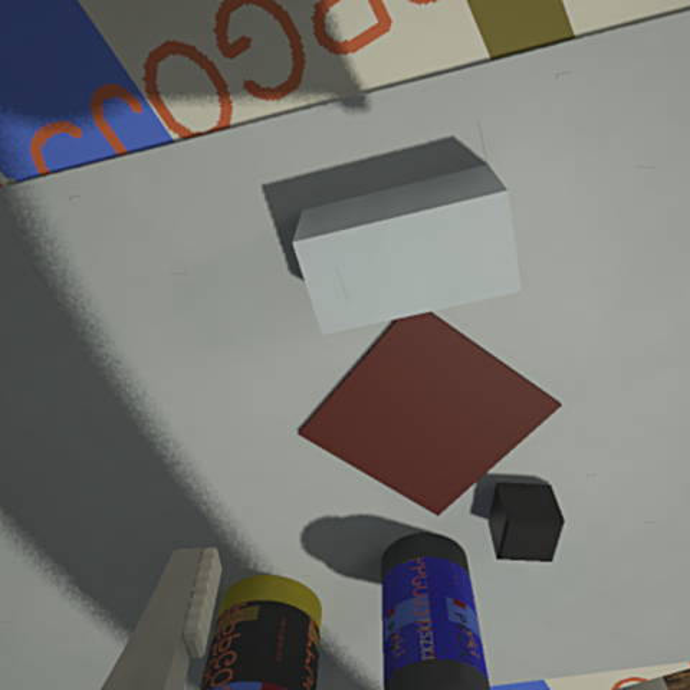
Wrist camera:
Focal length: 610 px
closer to fingertips, the block @ 525,522 vs the block @ 408,250: The block @ 408,250
Tool tip up/down in camera frame to the bottle @ 430,617: Down
measured fingertip distance to the surface at 371,35: 16.2cm
distance from fingertips to the tile @ 427,411: 16.4cm
the surface at 15,226 lateral displacement from the jaws: Left: 13.8cm
